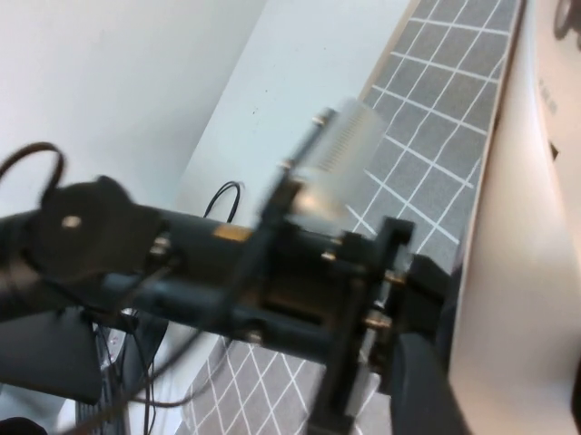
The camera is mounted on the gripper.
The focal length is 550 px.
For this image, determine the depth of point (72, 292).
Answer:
Around 27.5 cm
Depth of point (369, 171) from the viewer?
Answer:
Around 56.7 cm
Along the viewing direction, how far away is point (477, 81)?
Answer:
Around 47.5 cm
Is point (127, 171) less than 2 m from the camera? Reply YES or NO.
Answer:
YES
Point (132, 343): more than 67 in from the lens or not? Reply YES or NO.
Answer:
NO
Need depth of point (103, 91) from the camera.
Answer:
Around 111.2 cm
